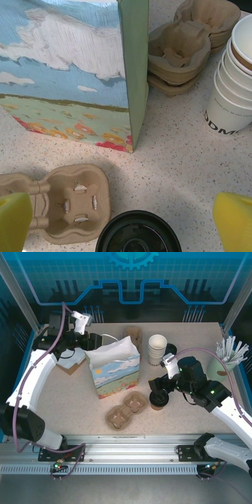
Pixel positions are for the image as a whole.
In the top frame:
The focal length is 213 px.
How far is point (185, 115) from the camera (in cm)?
38.9
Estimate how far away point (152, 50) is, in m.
0.364
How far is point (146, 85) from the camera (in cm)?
33.7
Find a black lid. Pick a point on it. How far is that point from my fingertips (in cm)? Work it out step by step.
Where the fingertips would meet: pixel (121, 203), depth ~ 9.3 cm
Black lid: pixel (138, 233), depth ~ 21.4 cm
Ahead = object depth - fingertip depth = 21.4 - 9.3 = 12.1 cm
Right of the fingertips ~ 1.9 cm
Down from the fingertips ~ 7.7 cm
Total distance = sqrt(ahead**2 + right**2 + down**2) = sqrt(12.1**2 + 1.9**2 + 7.7**2) = 14.5 cm
